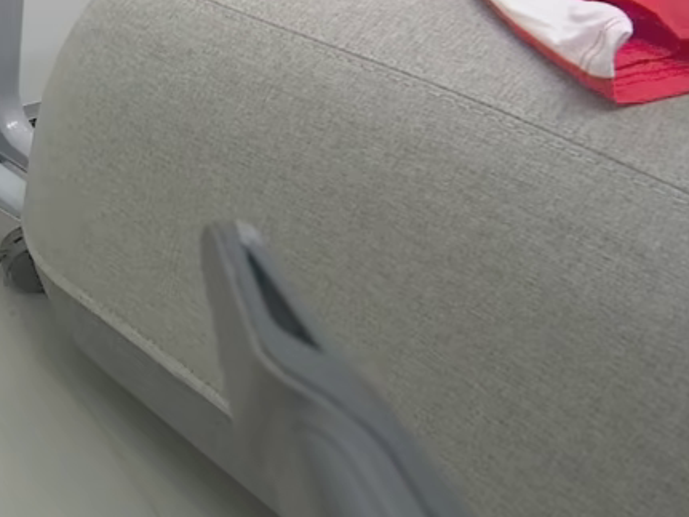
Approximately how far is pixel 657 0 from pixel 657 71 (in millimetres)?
36

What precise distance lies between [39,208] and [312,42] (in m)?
0.228

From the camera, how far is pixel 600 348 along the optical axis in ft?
1.168

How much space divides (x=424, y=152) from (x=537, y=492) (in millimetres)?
153

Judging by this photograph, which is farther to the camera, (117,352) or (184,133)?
(117,352)

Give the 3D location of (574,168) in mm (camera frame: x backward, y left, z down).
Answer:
(-359, -89, -37)

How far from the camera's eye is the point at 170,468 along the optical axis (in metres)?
0.566

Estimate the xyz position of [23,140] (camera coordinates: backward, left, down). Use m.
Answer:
(-0.724, 0.309, -0.116)

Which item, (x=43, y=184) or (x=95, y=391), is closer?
(x=43, y=184)

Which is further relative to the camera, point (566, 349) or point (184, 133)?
point (184, 133)

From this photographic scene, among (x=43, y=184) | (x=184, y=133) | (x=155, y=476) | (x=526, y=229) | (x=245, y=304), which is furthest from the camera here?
(x=155, y=476)

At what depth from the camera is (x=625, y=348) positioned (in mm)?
353

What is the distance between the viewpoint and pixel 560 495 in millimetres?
382

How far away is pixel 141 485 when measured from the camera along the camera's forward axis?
54.6 centimetres

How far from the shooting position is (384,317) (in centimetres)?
39.4

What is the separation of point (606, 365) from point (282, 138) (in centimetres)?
16.6

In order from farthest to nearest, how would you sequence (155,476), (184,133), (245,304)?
1. (155,476)
2. (184,133)
3. (245,304)

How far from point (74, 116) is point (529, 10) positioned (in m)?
0.255

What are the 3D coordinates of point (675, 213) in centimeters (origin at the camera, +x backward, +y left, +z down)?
(-34.9, -12.0, -1.9)

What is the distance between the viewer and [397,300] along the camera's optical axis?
1.274 ft

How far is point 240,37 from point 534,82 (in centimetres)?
13.9

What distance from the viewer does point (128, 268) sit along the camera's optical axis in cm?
46.9

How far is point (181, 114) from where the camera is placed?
1.368 feet
